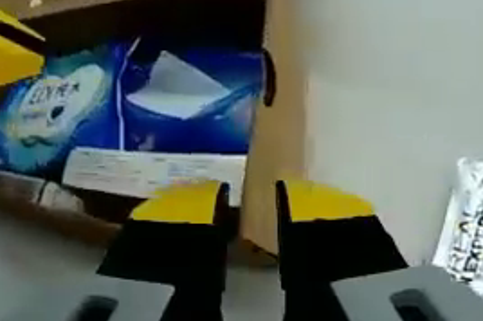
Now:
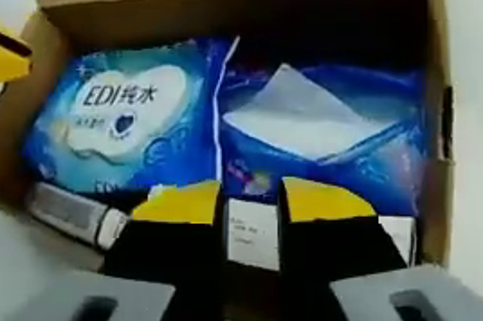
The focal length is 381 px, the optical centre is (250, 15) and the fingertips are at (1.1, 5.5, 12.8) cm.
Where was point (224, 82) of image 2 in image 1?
[126, 71]
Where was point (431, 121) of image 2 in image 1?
[264, 81]
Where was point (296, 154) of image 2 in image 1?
[174, 116]
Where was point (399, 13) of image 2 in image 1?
[251, 4]
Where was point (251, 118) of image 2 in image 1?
[146, 95]
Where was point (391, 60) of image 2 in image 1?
[250, 41]
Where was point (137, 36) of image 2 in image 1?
[68, 44]
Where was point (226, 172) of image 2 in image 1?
[127, 137]
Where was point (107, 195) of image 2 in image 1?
[44, 170]
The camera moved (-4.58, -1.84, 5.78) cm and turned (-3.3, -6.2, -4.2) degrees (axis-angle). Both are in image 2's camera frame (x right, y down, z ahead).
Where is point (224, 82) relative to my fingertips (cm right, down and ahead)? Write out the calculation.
Same point in image 1: (126, 71)
Lens distortion: too large to triangulate
Depth ≈ 21.0 cm
Right of the camera = (x − centre x) × depth ÷ focal length = (224 − 250) × 21.0 ÷ 381 = -1.4 cm
Down from the camera = (y − centre y) × depth ÷ focal length = (82 − 15) × 21.0 ÷ 381 = 3.7 cm
From the fingertips = (right, down, depth) − fingertips = (-1.4, 3.7, 21.0) − (1.1, 5.5, 12.8) = (-2.5, -1.8, 8.2) cm
If I closed now, would that point be between the fingertips? no
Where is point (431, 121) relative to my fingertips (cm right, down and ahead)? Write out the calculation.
Same point in image 1: (264, 81)
Lens distortion: too large to triangulate
Depth ≈ 13.9 cm
Right of the camera ≈ 7.4 cm
Down from the camera ≈ 4.4 cm
From the fingertips = (right, down, depth) − fingertips = (7.4, 4.4, 13.9) − (1.1, 5.5, 12.8) = (6.3, -1.1, 1.1) cm
If I closed now, would that point be between the fingertips? no
